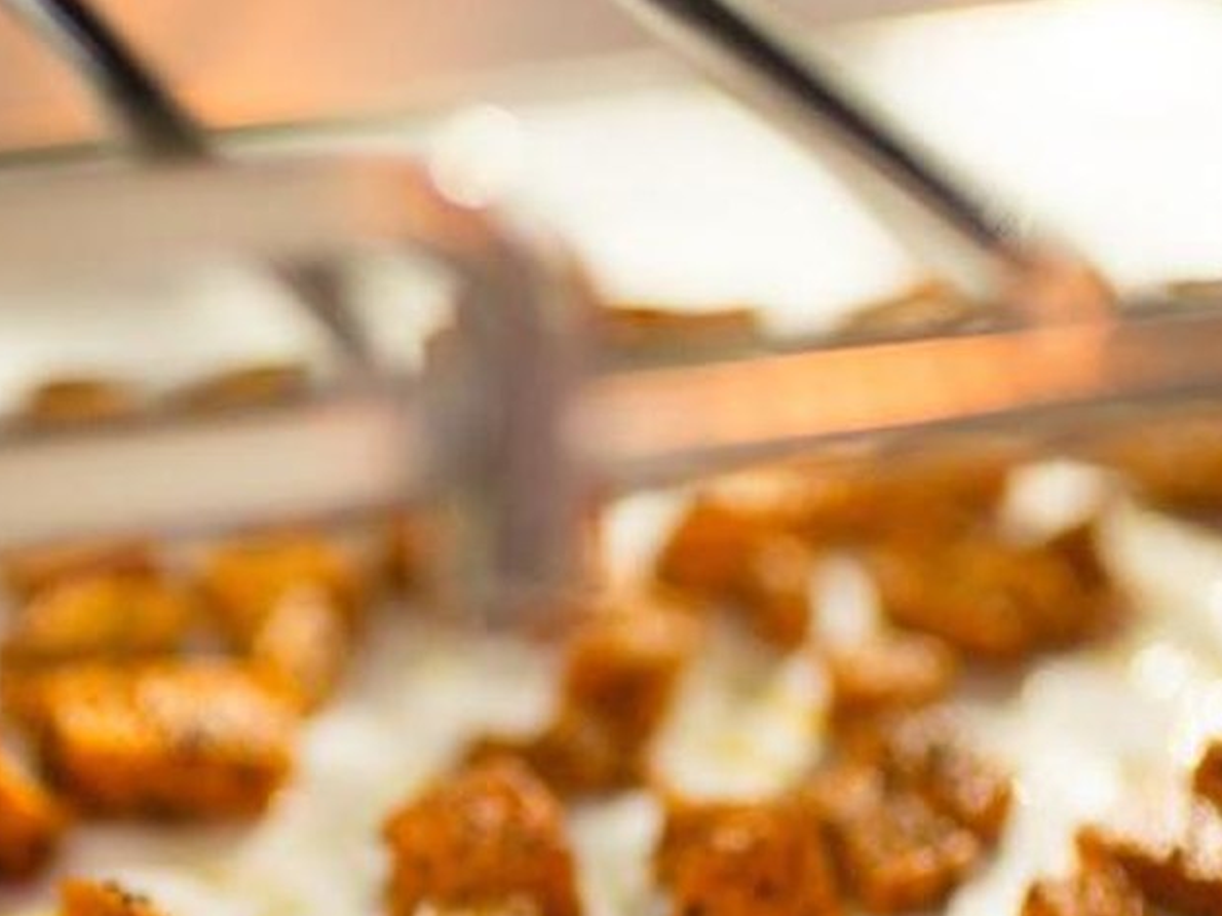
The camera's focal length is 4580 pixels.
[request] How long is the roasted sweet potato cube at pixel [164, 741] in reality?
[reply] 2.3 centimeters
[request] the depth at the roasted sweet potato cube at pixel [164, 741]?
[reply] 41.8 centimeters
